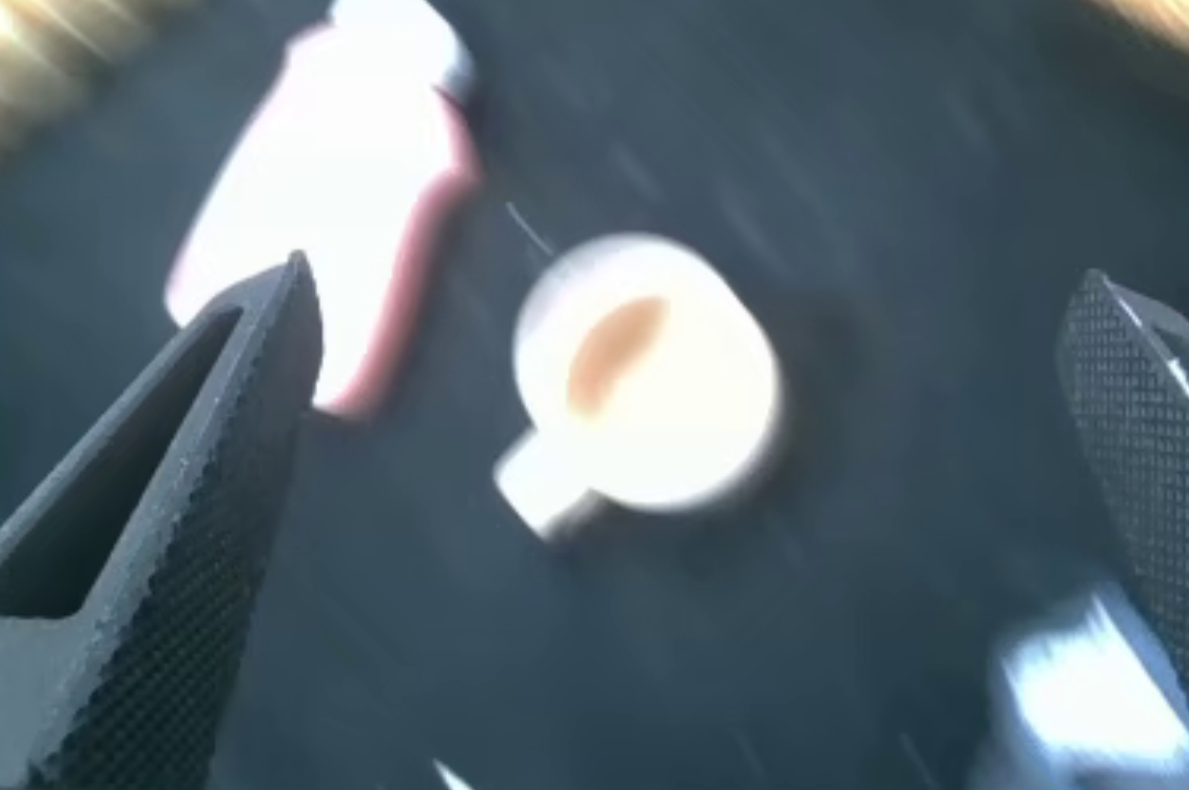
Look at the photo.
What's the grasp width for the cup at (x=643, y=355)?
That'd be about 0.062 meters.
